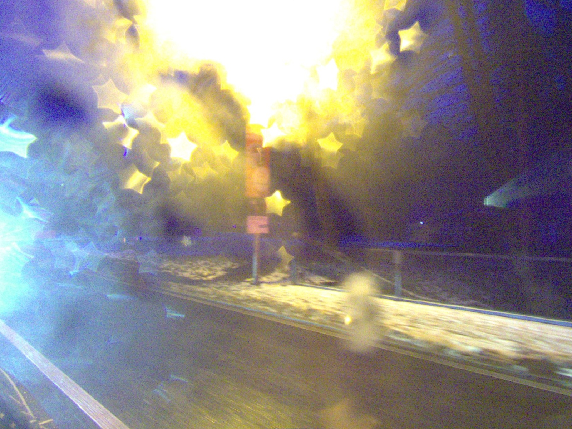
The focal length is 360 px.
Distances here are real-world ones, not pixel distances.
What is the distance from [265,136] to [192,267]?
523 centimetres

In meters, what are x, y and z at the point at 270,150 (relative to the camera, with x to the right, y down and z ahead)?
(-0.38, -1.64, 9.36)

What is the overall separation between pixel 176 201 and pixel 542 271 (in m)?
46.6

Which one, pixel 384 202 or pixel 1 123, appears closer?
pixel 1 123

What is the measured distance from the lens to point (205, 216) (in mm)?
47645

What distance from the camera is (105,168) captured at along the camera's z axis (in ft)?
238

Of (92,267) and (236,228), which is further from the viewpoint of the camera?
(236,228)

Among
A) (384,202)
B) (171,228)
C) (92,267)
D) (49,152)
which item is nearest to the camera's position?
(92,267)

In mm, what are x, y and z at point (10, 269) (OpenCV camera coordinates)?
(-9705, 1872, 12971)

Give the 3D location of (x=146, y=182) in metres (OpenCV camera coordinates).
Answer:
(-27.35, -6.03, 70.99)

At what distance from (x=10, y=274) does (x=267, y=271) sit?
819 cm

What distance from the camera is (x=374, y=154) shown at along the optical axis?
16903 millimetres

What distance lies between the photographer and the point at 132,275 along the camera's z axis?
11037mm

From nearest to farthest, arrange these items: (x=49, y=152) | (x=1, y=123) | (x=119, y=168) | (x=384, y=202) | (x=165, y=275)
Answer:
1. (x=165, y=275)
2. (x=1, y=123)
3. (x=49, y=152)
4. (x=384, y=202)
5. (x=119, y=168)

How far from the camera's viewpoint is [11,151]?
40275 millimetres

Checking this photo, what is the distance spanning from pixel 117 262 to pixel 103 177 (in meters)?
60.3

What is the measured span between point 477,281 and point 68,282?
38.5 ft

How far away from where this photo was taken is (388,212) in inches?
1903

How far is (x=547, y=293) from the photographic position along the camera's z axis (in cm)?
1341

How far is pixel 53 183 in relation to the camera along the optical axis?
1569 inches

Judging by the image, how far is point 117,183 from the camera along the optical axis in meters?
67.8

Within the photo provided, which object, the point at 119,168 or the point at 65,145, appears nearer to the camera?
the point at 65,145

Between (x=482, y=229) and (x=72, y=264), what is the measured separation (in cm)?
3451
